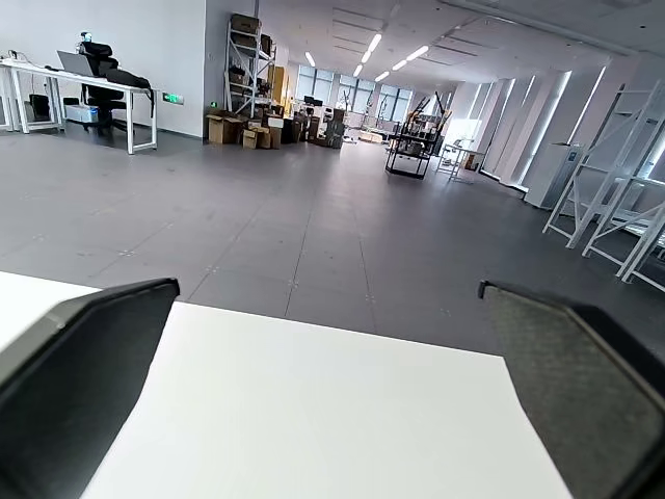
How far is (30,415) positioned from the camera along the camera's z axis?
49mm

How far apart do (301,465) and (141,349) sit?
0.741 ft

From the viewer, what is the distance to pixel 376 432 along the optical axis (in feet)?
0.972

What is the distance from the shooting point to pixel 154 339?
86 mm

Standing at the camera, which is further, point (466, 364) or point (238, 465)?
point (466, 364)

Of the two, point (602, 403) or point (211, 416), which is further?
point (211, 416)

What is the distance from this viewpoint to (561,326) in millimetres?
65

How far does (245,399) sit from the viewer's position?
29.9 centimetres

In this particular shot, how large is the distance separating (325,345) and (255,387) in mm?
104

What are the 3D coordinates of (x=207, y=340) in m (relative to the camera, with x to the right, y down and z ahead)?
(-0.140, 0.083, 0.356)

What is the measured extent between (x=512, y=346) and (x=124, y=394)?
0.316 ft

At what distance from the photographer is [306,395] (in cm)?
31.7

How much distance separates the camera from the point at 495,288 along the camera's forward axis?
0.291 ft

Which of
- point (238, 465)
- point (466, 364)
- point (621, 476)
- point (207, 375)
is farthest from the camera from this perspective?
point (466, 364)

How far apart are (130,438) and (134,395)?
0.224 metres

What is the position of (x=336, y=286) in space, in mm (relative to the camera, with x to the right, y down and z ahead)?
(26, 107, 1745)

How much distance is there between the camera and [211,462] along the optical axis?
0.799 feet

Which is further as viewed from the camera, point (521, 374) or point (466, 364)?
point (466, 364)

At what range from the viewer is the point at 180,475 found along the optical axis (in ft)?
0.758

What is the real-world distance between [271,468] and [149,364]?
21.1cm

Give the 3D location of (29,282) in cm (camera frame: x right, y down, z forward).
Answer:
(-36.7, 1.8, 38.0)

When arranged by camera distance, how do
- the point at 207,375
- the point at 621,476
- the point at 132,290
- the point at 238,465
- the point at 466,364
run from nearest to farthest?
1. the point at 621,476
2. the point at 132,290
3. the point at 238,465
4. the point at 207,375
5. the point at 466,364

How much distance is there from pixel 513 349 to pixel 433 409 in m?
0.294
